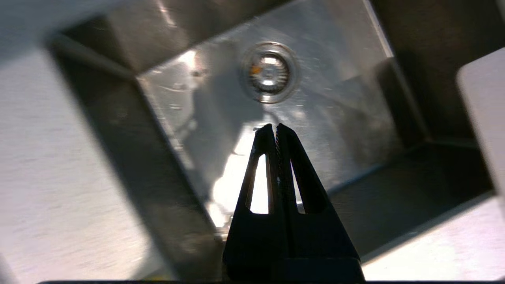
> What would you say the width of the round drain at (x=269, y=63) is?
10.8 centimeters
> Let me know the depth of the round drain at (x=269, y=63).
49.1 centimeters
